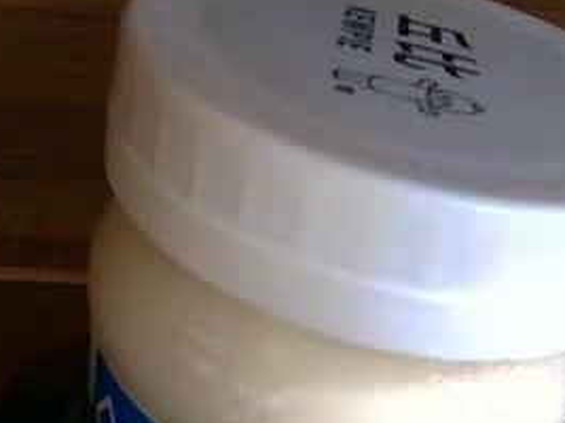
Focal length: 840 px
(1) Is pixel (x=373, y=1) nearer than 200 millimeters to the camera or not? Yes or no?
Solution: Yes.
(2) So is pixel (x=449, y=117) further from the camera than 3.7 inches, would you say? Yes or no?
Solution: No.
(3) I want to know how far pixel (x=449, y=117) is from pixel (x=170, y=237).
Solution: About 2.4 centimeters.
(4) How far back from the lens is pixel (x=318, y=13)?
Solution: About 8.2 centimeters.
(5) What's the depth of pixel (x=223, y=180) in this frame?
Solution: About 6.0 centimeters.
